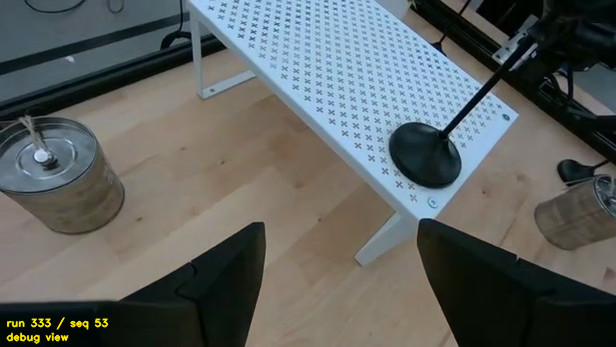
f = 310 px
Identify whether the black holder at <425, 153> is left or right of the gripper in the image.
right

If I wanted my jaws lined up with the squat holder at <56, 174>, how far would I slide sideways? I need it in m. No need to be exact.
left 0.22 meters

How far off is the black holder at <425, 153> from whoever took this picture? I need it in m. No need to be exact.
0.26 meters

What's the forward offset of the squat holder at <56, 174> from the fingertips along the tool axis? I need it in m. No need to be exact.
0.14 meters

